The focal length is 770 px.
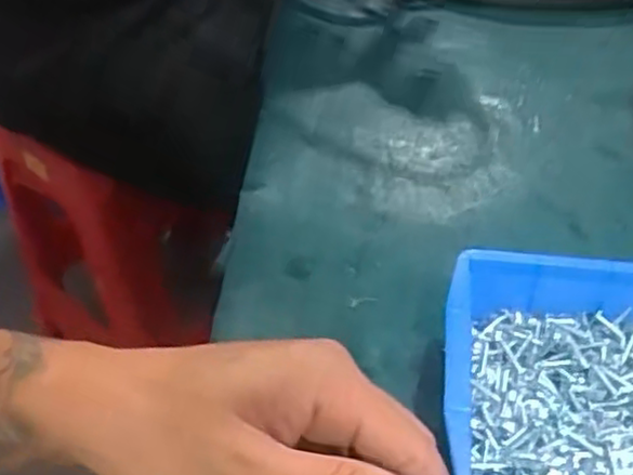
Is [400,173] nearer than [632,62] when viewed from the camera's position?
Yes

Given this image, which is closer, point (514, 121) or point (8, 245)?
point (514, 121)

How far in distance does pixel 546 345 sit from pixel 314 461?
190 mm

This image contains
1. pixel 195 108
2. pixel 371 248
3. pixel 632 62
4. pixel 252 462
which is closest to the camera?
pixel 252 462

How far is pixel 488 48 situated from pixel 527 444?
0.380m

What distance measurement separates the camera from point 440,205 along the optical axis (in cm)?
50.3

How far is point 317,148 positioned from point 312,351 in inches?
11.41

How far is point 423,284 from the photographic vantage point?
45.4 centimetres

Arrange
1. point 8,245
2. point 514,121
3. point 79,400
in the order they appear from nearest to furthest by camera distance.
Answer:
1. point 79,400
2. point 514,121
3. point 8,245

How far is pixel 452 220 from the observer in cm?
49.6

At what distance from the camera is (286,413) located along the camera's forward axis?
254mm

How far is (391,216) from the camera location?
50.2cm

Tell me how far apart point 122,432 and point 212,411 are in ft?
0.108

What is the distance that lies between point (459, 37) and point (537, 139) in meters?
0.135

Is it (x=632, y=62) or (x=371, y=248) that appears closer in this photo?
(x=371, y=248)

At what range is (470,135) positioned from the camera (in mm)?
554

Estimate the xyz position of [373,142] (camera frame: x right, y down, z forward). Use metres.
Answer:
(0.040, -0.065, 0.534)

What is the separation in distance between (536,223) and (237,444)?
0.322 meters

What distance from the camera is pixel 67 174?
3.094ft

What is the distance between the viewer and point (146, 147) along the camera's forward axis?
786mm

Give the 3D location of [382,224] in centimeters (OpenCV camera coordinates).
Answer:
(4.3, -0.8, 49.7)

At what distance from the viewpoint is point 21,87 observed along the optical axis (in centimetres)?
79.5

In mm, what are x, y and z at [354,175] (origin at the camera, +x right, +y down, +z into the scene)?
(26, -41, 519)
